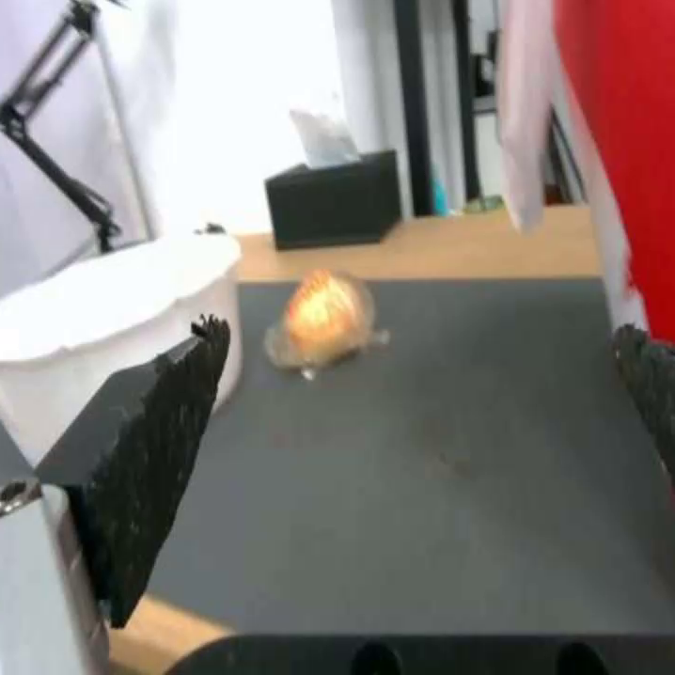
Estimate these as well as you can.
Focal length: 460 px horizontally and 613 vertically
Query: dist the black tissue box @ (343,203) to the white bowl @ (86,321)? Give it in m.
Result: 0.386
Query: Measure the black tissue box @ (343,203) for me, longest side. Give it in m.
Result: 0.221
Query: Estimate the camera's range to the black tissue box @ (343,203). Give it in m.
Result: 0.732
